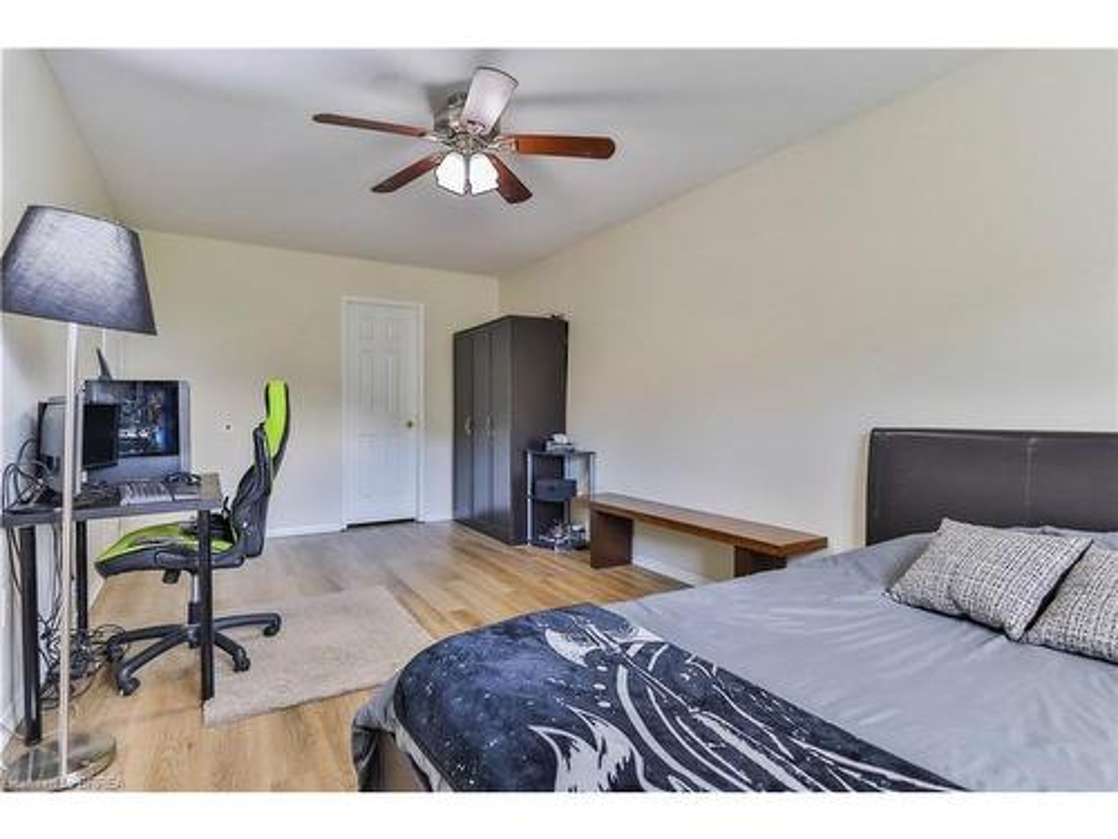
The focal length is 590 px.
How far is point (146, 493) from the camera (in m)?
2.256
